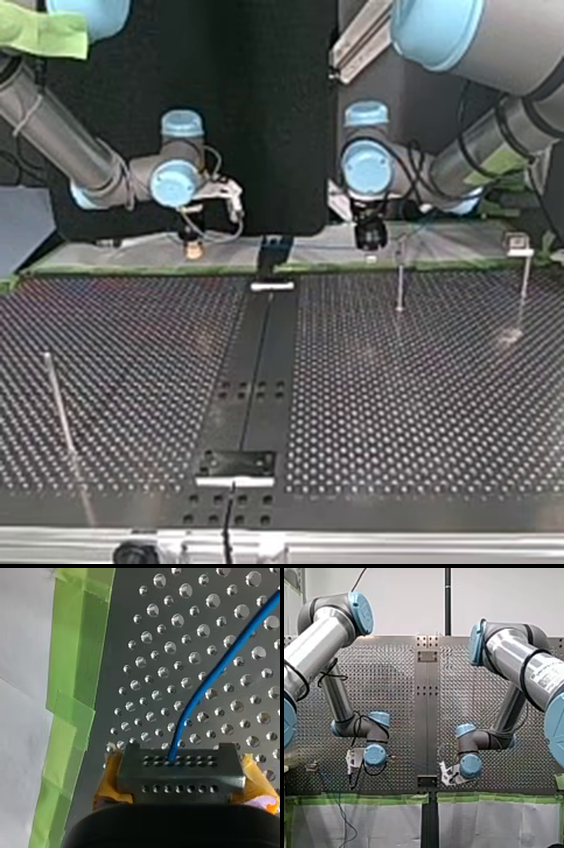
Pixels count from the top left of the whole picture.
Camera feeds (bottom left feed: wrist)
Input: What's the camera's distance to the spot at pixel 31,664 in inches?
Output: 12.9 inches.
Input: camera to the green tape at 70,713 distance pls
I need it in inches.
Output: 12.8 inches.
Input: For this image, is the camera closer to the spot at pixel 14,793 or not, when compared with the spot at pixel 20,601? Answer yes or no.
Output: No.
